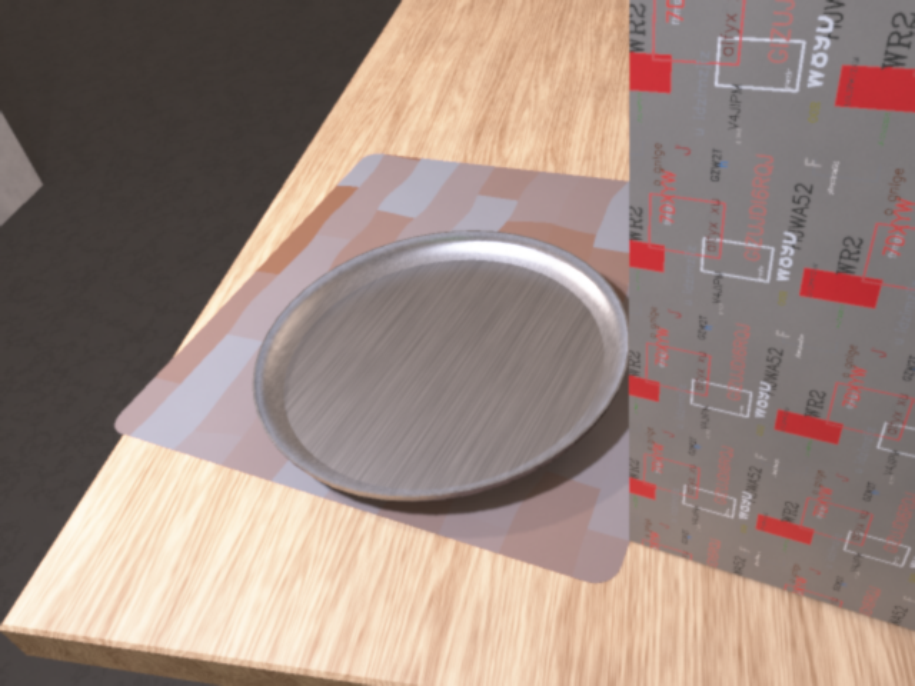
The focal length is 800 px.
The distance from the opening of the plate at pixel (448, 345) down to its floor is 0.5 inches.
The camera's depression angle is 42 degrees.
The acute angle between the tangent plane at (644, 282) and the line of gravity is 0 degrees.
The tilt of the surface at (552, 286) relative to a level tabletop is 2 degrees.
